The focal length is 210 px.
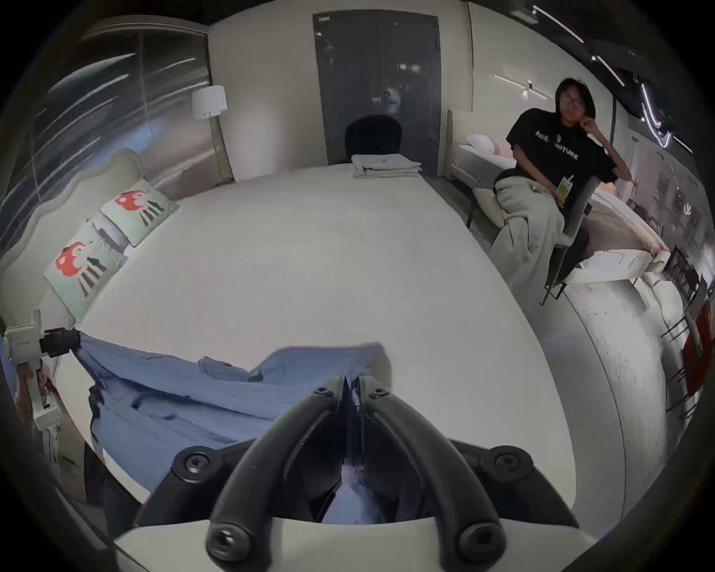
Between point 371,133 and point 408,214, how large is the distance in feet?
4.639

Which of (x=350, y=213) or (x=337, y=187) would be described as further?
(x=337, y=187)

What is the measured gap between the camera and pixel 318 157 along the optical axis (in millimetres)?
2374

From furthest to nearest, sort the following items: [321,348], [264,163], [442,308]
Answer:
1. [264,163]
2. [442,308]
3. [321,348]

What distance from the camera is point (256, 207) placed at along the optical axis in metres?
0.707

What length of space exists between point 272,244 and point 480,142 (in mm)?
2521

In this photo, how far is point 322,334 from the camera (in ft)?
1.036

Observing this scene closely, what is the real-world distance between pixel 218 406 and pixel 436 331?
0.330m

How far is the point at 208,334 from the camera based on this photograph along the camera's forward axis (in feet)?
1.040

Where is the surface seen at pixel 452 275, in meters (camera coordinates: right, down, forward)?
(0.189, -0.024, 0.392)

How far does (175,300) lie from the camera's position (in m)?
0.383

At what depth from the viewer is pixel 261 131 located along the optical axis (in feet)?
6.650

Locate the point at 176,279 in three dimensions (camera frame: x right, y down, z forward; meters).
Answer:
(-0.494, -0.022, 0.440)

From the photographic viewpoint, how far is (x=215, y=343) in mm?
304

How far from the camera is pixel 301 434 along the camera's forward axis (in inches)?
2.43

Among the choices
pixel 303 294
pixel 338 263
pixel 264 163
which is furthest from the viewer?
pixel 264 163

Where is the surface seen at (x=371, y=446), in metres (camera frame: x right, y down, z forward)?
(0.006, 0.067, 0.073)

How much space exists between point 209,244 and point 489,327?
0.753 meters

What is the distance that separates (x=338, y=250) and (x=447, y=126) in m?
2.772

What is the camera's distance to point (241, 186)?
3.249ft

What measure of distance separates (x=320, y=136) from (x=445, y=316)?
2742mm

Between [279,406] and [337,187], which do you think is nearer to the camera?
[279,406]

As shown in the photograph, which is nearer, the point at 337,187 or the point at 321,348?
the point at 321,348
